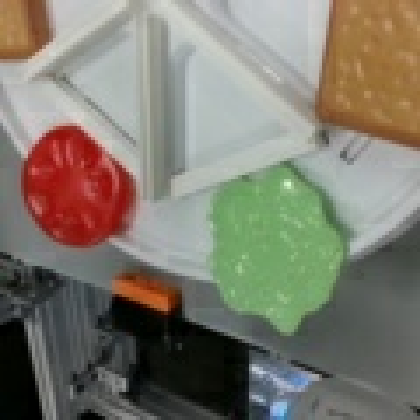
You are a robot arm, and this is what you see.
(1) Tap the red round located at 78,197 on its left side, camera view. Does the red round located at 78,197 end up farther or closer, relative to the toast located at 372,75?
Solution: Closer
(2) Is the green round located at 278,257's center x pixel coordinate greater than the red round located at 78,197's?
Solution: Yes
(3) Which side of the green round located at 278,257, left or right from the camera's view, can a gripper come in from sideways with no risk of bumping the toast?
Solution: Left
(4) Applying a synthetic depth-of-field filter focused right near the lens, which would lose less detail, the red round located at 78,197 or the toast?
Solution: The toast
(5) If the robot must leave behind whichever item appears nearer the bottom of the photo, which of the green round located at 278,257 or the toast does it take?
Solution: The toast
